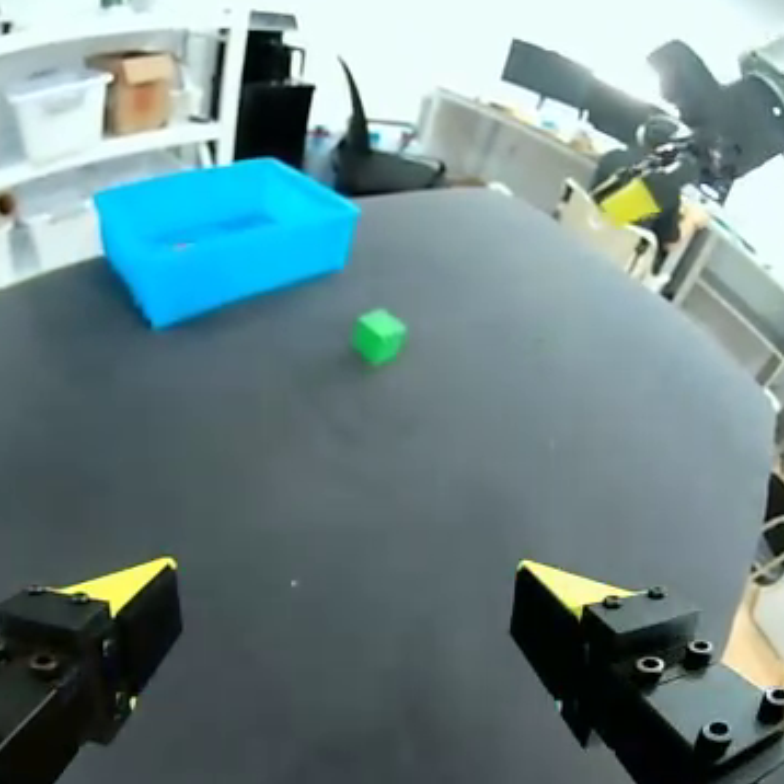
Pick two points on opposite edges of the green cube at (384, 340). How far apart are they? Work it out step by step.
True size ≈ 4.6 cm
Opposite edges: (361, 317), (398, 354)
Size in the image = sqrt((398 - 361)^2 + (354 - 317)^2) = 52 px
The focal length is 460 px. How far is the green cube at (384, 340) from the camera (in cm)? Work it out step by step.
Distance from the camera = focal length * true size / size in the image = 460 * 4.6 / 52 = 40.7 cm
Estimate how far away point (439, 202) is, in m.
0.704
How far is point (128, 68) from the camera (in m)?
0.976
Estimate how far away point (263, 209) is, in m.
0.542
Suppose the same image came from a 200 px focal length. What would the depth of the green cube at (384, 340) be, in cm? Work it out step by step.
Distance from the camera = focal length * true size / size in the image = 200 * 4.6 / 52 = 17.7 cm
